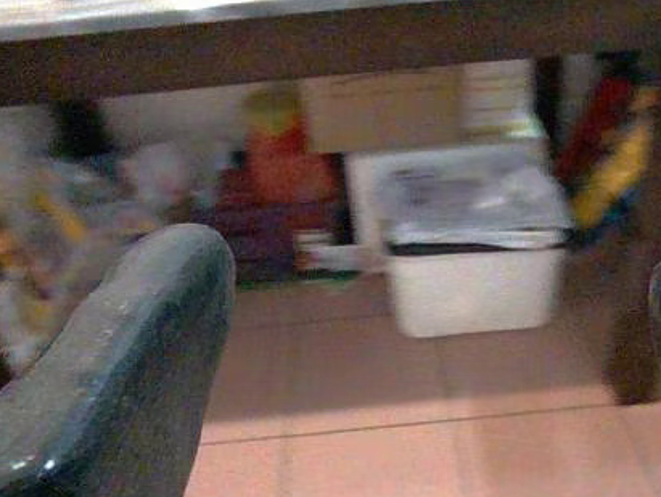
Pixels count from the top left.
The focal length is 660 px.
range to pixel 166,288 (centimeters):
8
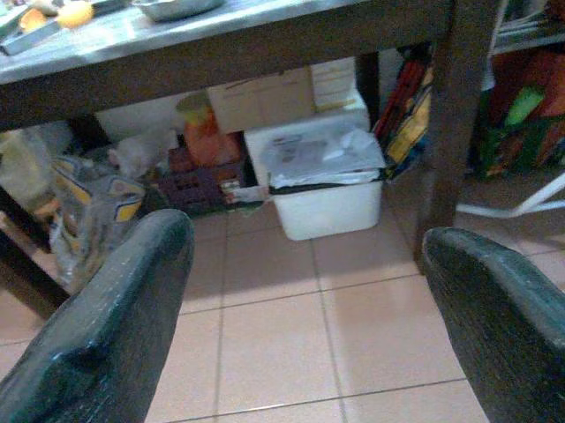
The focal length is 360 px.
range to pixel 268,155 (centimeters):
105
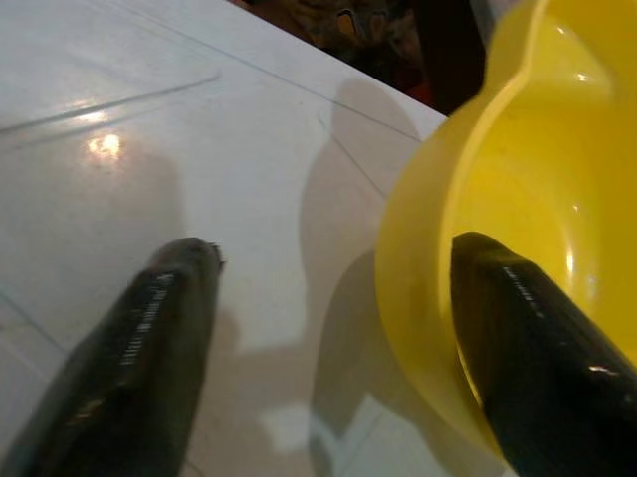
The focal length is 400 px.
range to pixel 156,97 (centimeters):
11
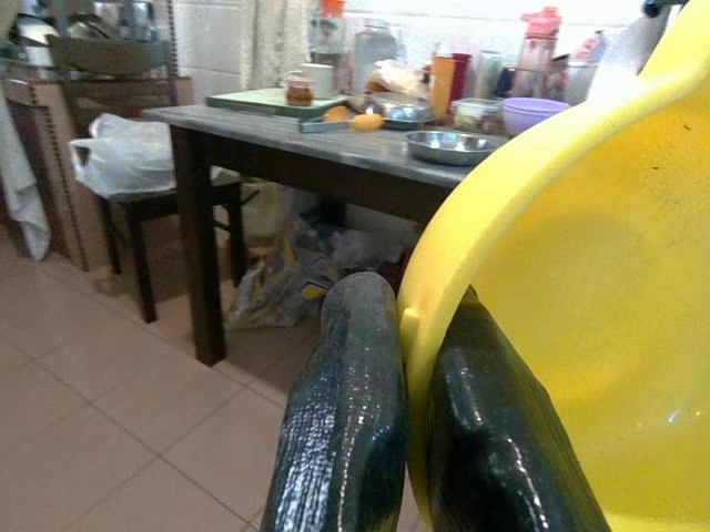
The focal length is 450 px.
range to pixel 551,19 (centimeters):
99
